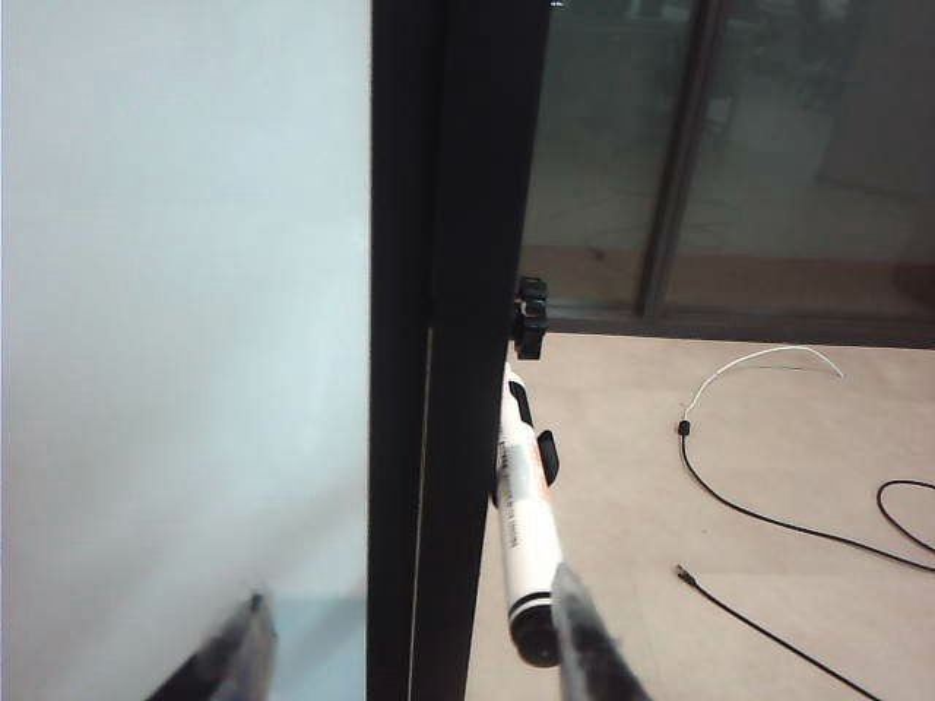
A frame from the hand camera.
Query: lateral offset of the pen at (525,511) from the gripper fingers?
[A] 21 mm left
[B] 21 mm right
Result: [B]
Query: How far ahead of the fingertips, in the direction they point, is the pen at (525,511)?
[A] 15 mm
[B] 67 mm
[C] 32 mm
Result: [B]
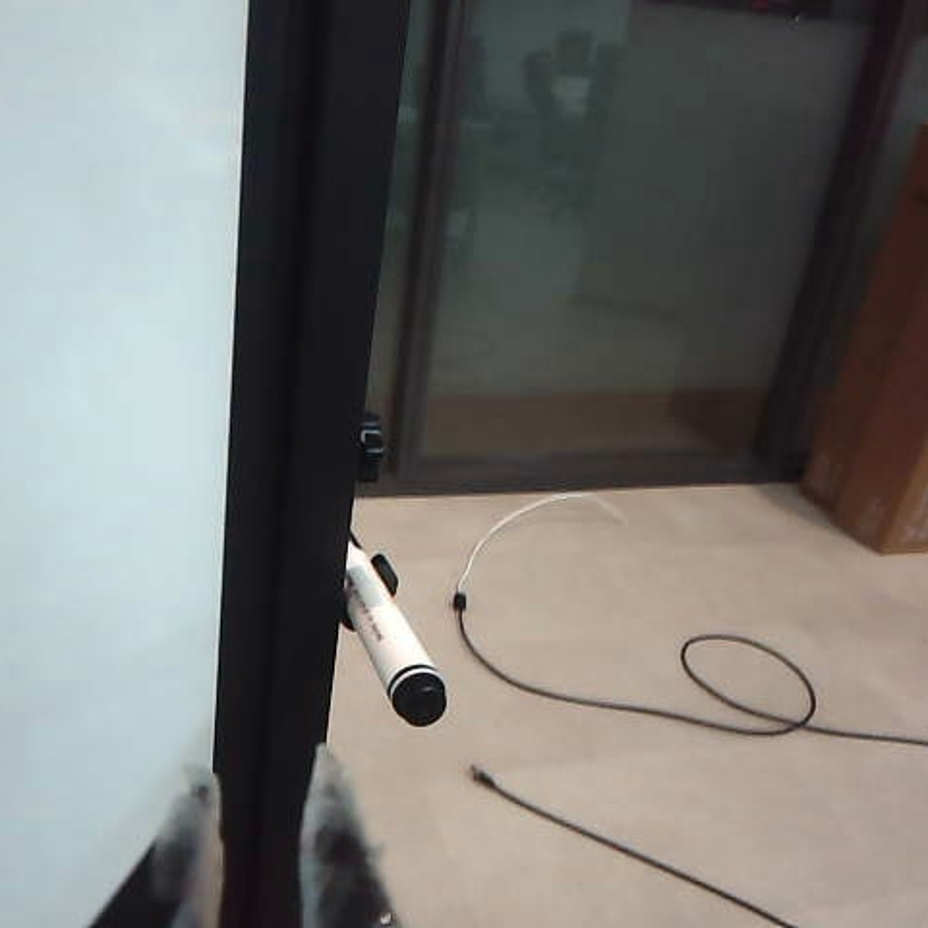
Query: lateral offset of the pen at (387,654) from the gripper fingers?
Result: 18 mm right.
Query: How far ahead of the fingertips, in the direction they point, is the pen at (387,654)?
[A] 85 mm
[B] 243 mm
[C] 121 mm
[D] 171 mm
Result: [C]
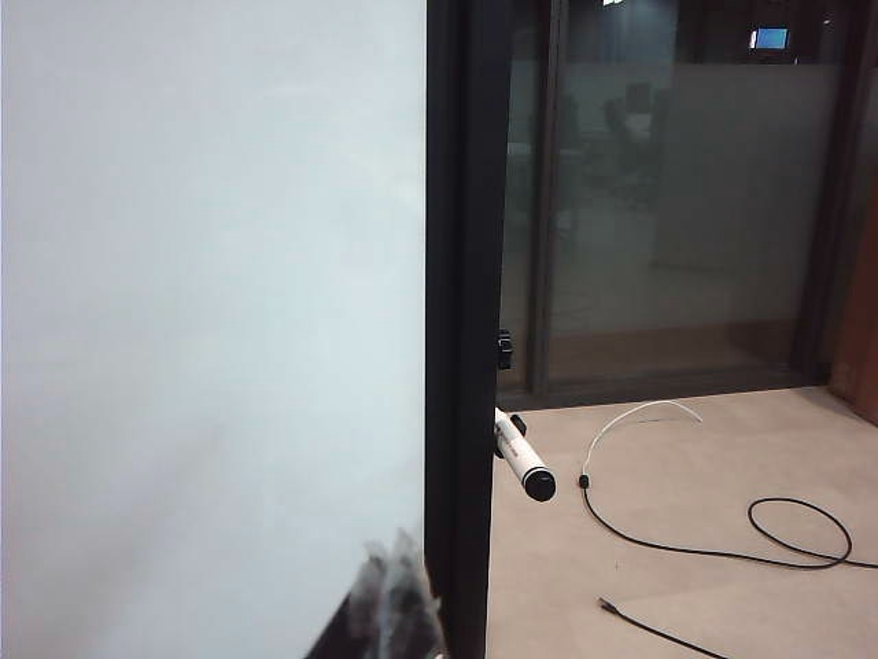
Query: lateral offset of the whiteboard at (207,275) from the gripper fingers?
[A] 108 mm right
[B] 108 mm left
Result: [B]
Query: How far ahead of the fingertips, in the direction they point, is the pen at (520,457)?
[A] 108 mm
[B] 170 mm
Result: [B]
